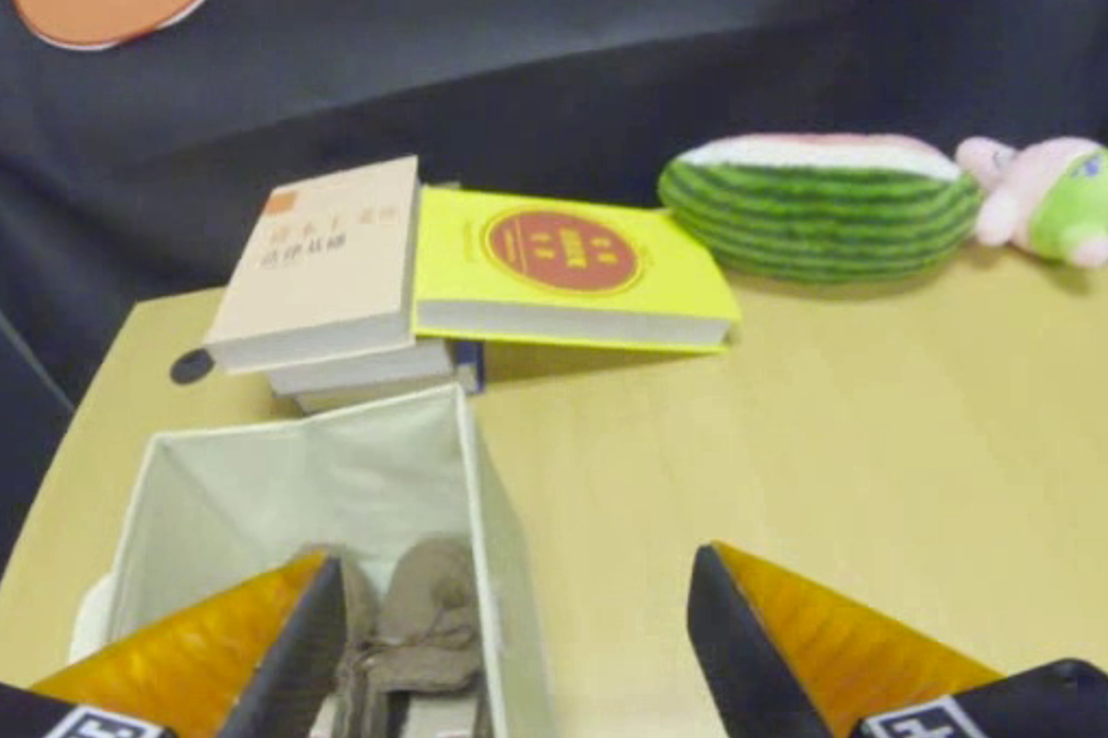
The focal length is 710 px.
Along the camera's viewing axis, the pale fabric storage box is 39.4cm out.
From the pale fabric storage box at (364,480) to the watermelon-slice plush at (819,207) it is 43.1cm.
The span of the yellow book at (567,273) along its longest direction is 26.5cm.
